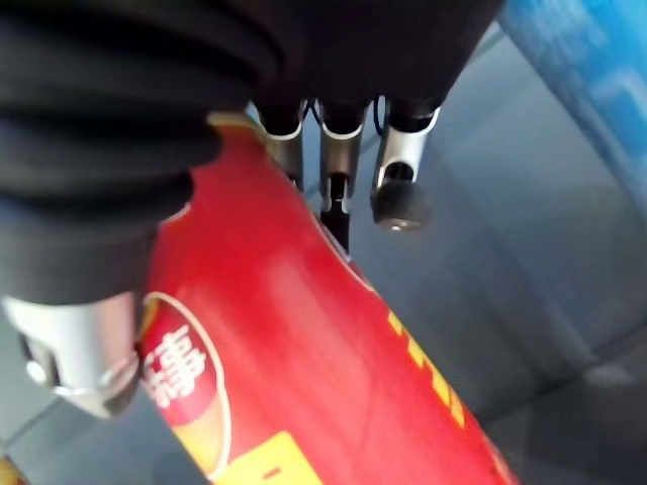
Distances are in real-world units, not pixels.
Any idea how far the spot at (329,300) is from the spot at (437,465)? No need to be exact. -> I'd say 4cm.
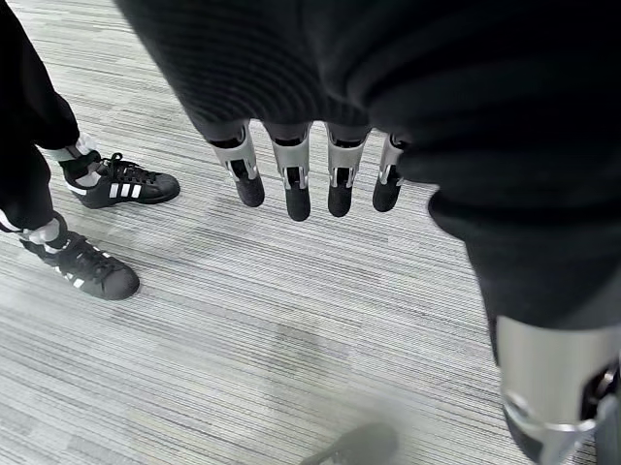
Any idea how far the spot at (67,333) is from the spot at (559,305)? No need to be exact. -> I'd say 76cm.
